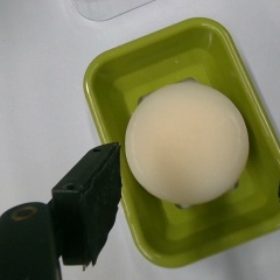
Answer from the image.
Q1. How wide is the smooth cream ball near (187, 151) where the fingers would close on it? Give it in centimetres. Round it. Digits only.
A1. 6

